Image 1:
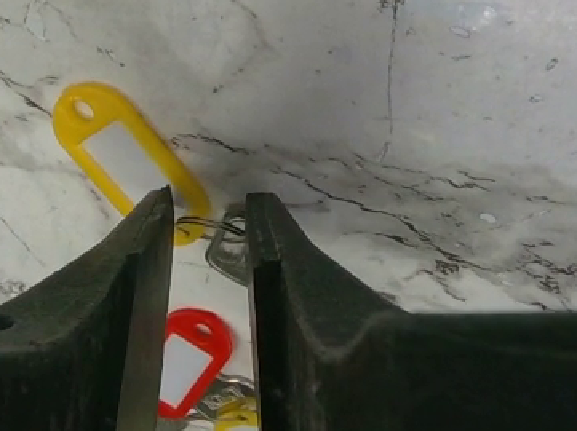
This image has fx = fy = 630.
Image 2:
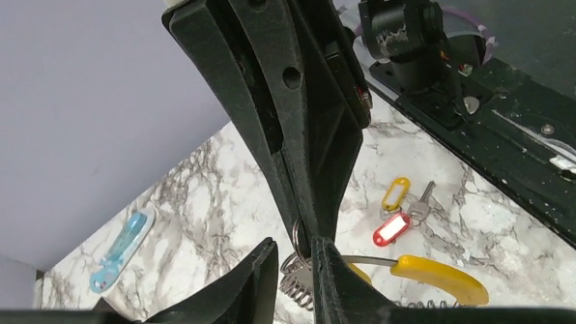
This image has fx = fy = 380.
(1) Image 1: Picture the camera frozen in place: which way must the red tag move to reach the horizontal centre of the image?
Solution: right
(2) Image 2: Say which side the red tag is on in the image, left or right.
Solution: right
